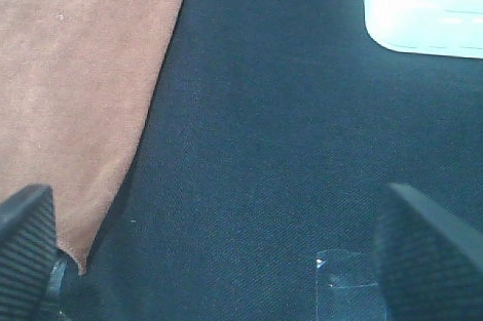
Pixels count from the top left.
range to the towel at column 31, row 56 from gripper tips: 16 inches
